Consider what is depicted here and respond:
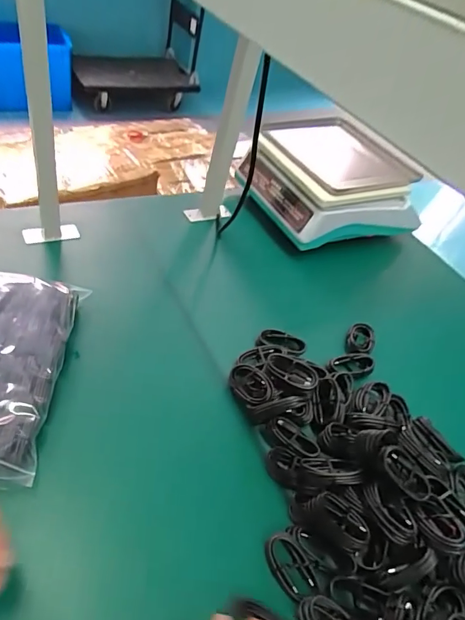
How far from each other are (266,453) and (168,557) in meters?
0.19

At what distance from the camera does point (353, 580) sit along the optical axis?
0.43m

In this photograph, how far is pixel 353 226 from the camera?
93.0 cm

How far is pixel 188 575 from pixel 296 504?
15.8cm

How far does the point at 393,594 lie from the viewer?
0.42 metres

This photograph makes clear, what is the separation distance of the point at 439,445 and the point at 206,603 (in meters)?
0.38

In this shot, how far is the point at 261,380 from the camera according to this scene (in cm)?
58.9

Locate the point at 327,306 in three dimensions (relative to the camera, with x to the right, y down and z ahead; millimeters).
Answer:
(178, 11, 888)

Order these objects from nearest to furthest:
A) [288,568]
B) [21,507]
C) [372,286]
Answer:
[288,568], [21,507], [372,286]

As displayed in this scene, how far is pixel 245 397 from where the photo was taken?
57.8cm

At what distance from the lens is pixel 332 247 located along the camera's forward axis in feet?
3.14

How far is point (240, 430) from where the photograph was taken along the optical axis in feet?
1.85

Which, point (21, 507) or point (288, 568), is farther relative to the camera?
point (21, 507)

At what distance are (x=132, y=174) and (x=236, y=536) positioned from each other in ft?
4.53

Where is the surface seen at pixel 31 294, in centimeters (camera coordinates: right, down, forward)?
(-30.5, -2.0, 58.1)

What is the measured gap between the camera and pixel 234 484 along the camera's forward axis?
0.52 meters

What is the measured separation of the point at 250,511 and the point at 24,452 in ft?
0.96

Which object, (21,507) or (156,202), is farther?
(156,202)

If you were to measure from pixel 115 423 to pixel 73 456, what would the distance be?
0.08m

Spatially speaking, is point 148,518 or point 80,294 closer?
point 148,518

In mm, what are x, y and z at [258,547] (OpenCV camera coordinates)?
(33, 291, 461)

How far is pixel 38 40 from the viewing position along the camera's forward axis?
60.1 centimetres

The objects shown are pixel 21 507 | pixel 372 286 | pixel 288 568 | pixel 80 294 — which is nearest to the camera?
pixel 288 568
